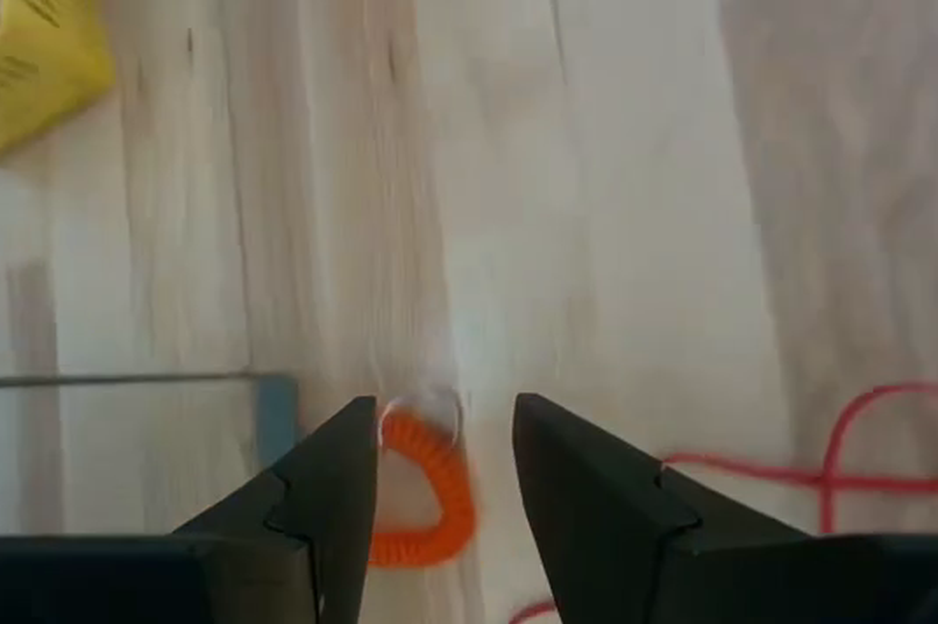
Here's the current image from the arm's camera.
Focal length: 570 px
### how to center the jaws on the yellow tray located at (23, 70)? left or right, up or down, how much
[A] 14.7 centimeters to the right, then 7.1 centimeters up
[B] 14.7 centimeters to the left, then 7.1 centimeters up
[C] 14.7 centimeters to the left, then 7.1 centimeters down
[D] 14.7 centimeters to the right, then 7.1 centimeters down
B

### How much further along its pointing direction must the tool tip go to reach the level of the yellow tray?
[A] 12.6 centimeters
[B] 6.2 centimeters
A

